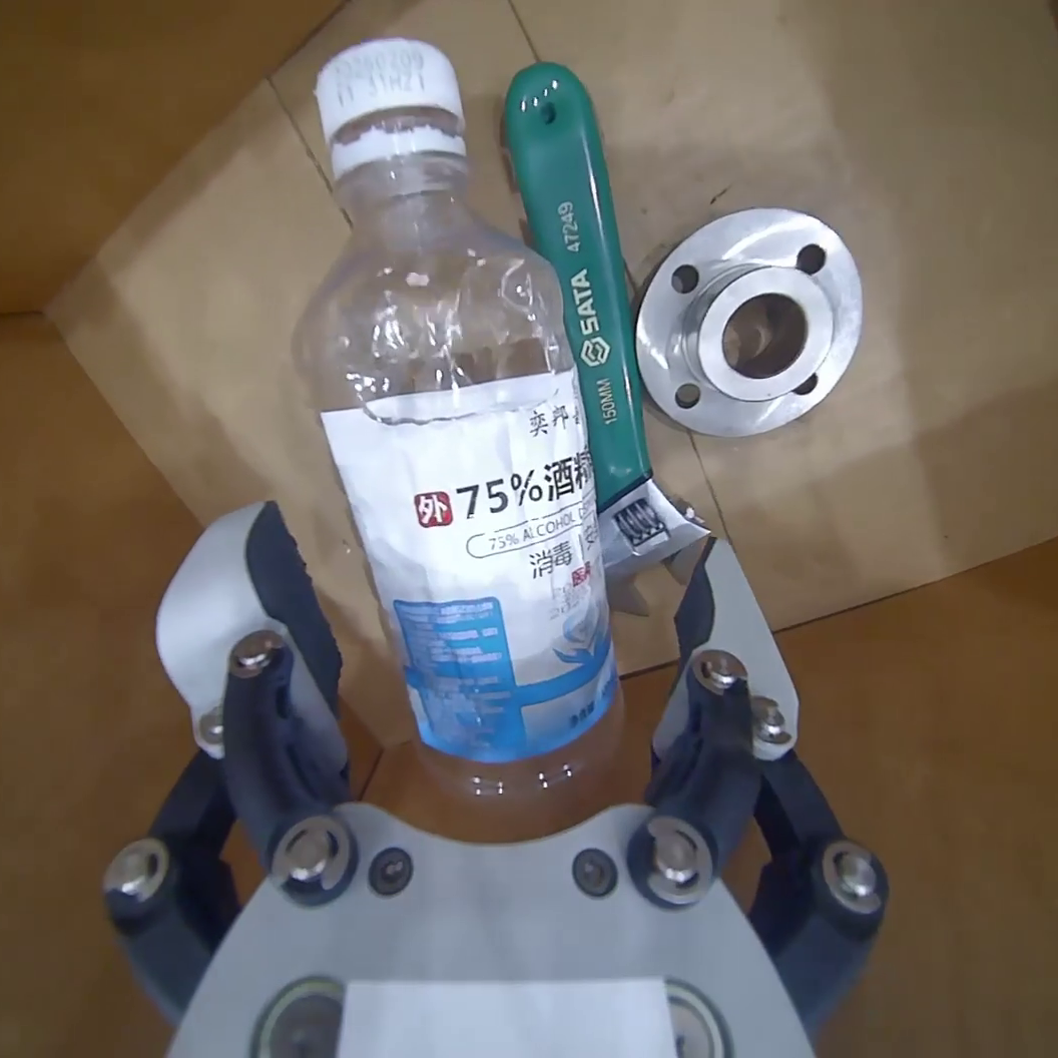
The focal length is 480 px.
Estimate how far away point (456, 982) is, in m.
0.051
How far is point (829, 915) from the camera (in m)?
0.062
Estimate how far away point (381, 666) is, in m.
0.223
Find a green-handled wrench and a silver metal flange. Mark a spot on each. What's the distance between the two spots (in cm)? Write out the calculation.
Green-handled wrench: pixel (552, 133), depth: about 12.2 cm
Silver metal flange: pixel (748, 329), depth: about 14.5 cm
Offset across the image: about 7.6 cm
Depth offset = 14.5 - 12.2 = 2.3 cm
Total distance = sqrt(offset across the image^2 + depth offset^2) = sqrt(7.6^2 + 2.3^2) = 7.9 cm
